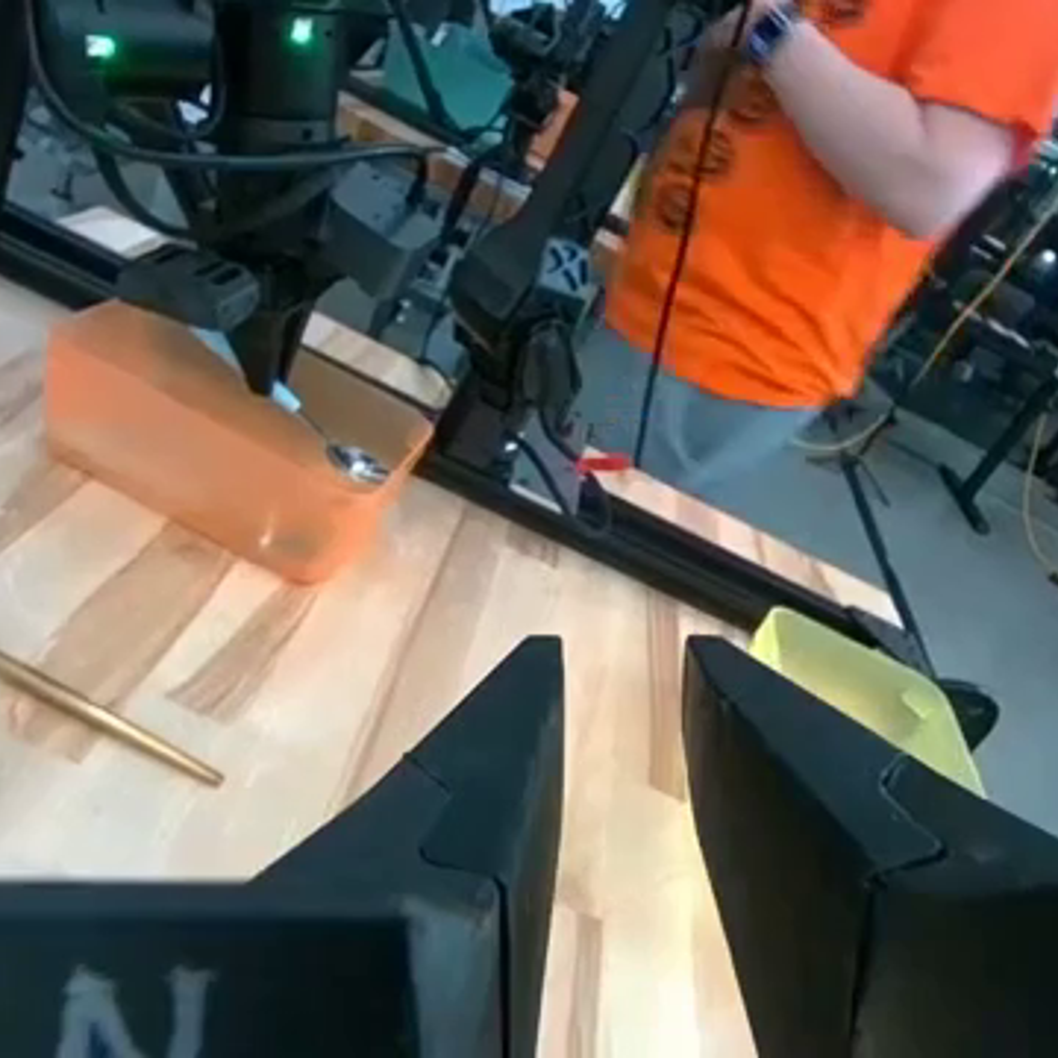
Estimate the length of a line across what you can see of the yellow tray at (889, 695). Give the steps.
Physical size ≈ 13.8 cm
Edges: (766, 620), (967, 747)
Size in pixels = √((967 - 766)² + (747 - 620)²) = 238 px
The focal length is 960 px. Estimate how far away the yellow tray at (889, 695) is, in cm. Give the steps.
Depth = focal length × physical size / size in pixels = 960 × 13.8 / 238 = 55.7 cm
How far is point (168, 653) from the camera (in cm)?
42.2
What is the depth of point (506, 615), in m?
0.568
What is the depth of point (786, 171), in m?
0.958
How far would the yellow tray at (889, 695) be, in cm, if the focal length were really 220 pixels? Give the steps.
Depth = focal length × physical size / size in pixels = 220 × 13.8 / 238 = 12.8 cm
